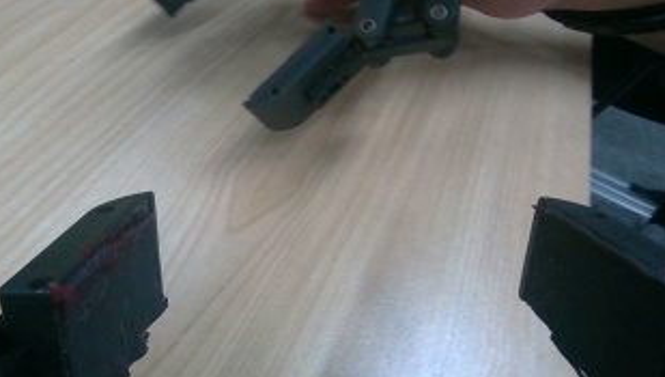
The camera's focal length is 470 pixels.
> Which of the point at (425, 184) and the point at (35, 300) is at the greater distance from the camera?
the point at (425, 184)
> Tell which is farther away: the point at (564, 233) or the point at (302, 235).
the point at (302, 235)
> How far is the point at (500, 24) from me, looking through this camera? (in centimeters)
around 30.9 cm
